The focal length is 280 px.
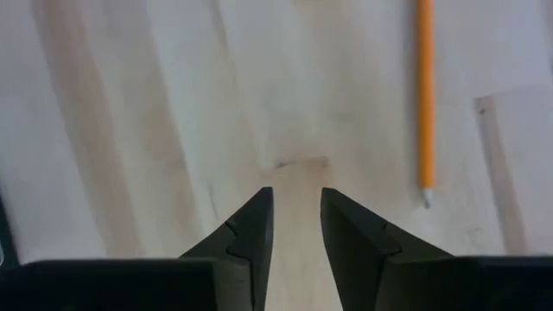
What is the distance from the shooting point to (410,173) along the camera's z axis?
0.168m

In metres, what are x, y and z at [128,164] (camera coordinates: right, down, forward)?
(-0.099, 0.006, 0.189)

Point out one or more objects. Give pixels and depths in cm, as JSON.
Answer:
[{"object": "orange pencil", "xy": [424, 103], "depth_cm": 16.3}]

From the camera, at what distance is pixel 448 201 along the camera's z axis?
6.55 inches

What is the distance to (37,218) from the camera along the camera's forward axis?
201mm

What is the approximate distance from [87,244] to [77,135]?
7.8cm

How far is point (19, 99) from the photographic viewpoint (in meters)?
0.196

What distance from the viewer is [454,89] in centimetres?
16.1

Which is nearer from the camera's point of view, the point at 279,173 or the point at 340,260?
the point at 340,260

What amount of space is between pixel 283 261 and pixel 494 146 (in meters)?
0.143

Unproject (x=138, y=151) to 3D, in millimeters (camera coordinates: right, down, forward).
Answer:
(-91, -2, 188)

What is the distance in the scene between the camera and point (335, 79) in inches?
6.66

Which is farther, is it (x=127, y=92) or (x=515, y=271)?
(x=127, y=92)

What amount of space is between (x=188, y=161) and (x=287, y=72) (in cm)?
8.5

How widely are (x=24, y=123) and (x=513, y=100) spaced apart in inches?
12.41

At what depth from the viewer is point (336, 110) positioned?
0.170 m

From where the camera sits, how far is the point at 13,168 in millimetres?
201

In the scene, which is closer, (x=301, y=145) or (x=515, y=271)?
(x=515, y=271)
